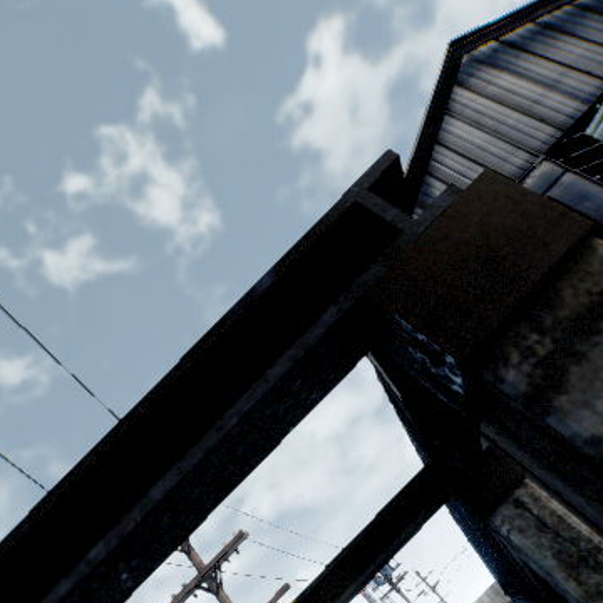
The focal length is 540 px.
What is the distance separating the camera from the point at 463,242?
100cm

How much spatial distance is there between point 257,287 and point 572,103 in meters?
22.9

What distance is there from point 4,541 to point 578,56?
2502 cm

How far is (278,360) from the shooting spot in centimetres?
100

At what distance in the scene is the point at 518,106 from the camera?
21.4m

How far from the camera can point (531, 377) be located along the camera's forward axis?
0.85 m

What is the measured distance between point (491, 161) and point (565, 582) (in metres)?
20.0

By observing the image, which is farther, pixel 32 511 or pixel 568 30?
pixel 568 30

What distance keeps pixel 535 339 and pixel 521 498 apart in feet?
7.05

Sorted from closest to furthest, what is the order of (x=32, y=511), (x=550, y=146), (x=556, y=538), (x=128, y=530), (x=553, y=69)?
(x=128, y=530) < (x=32, y=511) < (x=556, y=538) < (x=550, y=146) < (x=553, y=69)

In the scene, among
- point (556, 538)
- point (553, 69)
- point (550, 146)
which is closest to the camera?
point (556, 538)

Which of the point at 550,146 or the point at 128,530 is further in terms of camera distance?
the point at 550,146

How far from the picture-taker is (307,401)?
1108mm

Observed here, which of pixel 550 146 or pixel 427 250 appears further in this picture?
pixel 550 146

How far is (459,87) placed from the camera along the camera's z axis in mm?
22717

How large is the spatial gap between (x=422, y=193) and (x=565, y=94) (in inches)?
240

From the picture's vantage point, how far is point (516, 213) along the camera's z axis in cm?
99

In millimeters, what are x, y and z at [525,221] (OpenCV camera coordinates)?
(389, -130, 980)

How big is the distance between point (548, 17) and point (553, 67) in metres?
2.66

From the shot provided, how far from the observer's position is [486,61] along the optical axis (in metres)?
22.9

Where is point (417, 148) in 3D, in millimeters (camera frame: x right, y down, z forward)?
(4405, -5668, 21757)

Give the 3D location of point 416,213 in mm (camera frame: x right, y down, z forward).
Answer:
(4165, -3047, 20516)

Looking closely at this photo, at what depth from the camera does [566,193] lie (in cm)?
1880
